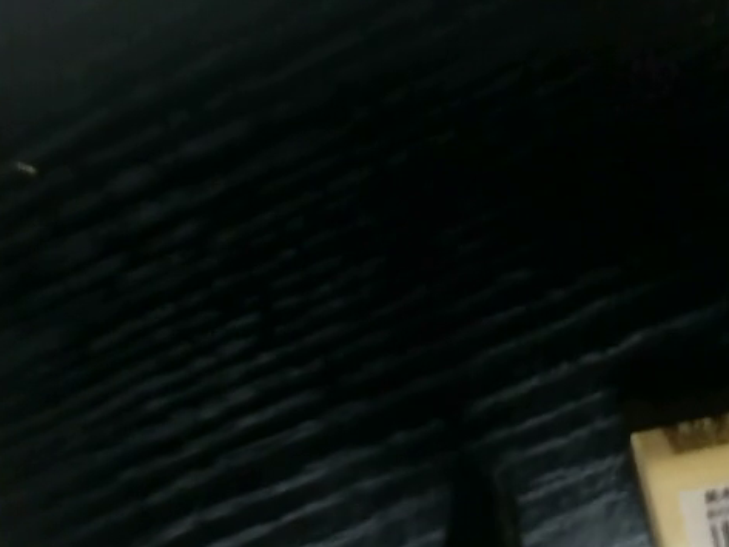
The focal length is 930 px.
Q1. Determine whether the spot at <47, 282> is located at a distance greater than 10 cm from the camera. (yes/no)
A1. yes

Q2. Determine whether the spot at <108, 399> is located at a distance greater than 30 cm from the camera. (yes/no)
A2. no

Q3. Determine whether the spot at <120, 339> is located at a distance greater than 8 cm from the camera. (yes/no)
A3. yes

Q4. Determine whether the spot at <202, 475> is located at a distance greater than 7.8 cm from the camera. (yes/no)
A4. yes

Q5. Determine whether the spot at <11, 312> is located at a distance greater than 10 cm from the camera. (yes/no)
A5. yes

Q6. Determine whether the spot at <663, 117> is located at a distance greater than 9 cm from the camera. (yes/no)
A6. yes

